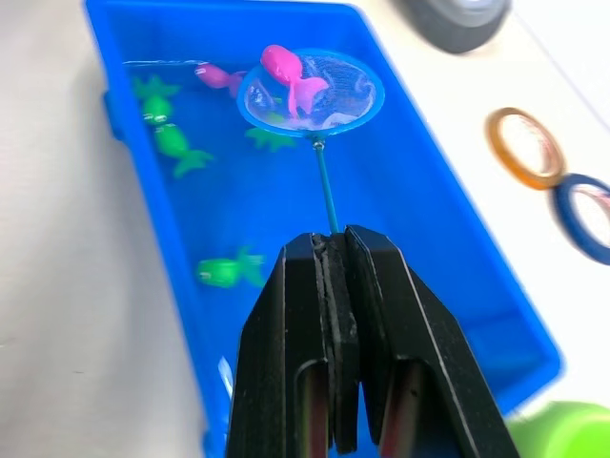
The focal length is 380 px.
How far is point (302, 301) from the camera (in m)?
0.062
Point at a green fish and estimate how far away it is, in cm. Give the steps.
Location: (172, 143)
Endpoints: (154, 133), (196, 168)
Size in pixels = sqrt((196 - 154)**2 + (168 - 133)**2) = 55 px
Actual size ~ 3.6 cm
Distance = focal length * actual size / size in pixels = 380 * 3.6 / 55 = 24.9 cm
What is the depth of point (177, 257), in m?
0.170
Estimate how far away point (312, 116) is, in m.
0.187
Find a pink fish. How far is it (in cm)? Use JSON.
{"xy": [282, 64], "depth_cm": 19.9}
